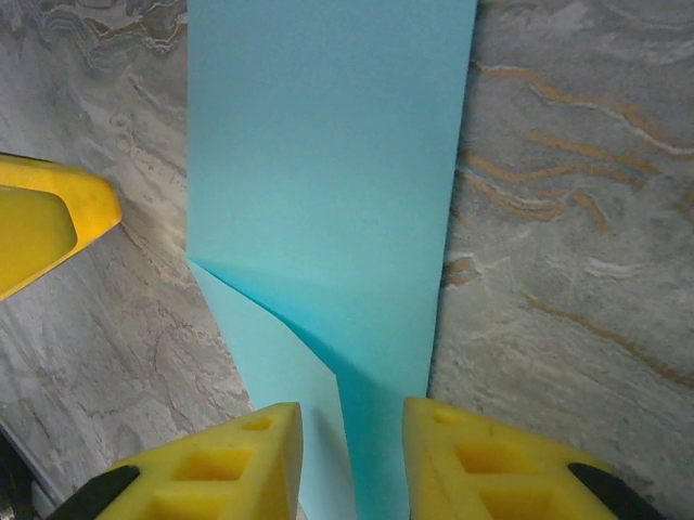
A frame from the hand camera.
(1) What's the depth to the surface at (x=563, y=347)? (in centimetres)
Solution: 8.2 cm
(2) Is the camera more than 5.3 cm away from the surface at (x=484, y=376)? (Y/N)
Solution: Y
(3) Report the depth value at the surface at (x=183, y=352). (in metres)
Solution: 0.161 m
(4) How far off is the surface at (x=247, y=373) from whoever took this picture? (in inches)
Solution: 5.5 in
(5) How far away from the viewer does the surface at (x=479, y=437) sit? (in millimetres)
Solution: 72 mm
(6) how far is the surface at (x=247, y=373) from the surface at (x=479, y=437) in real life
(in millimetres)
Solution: 87 mm
